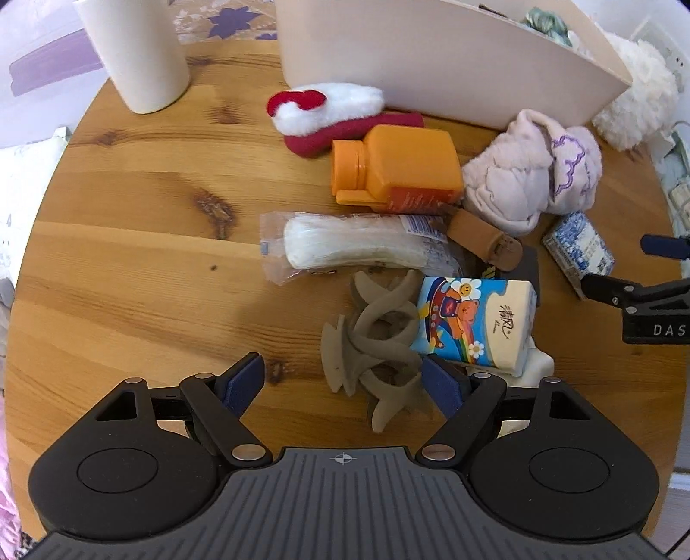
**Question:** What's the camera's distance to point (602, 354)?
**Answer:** Depth: 20.0 cm.

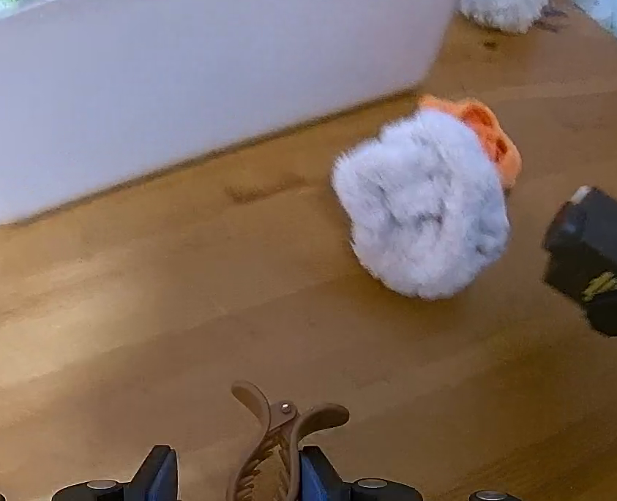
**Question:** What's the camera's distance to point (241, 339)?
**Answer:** Depth: 20.0 cm.

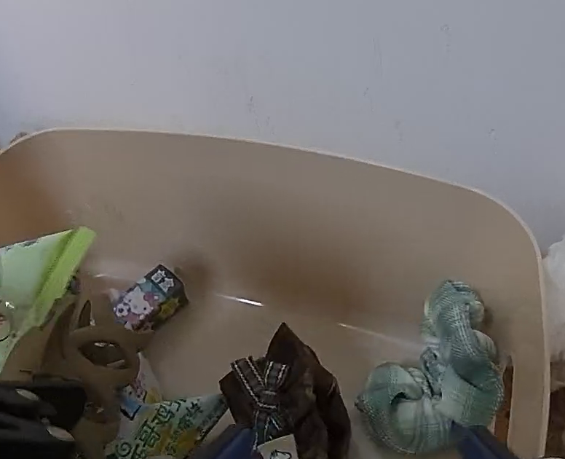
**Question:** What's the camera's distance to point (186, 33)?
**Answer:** Depth: 32.5 cm.

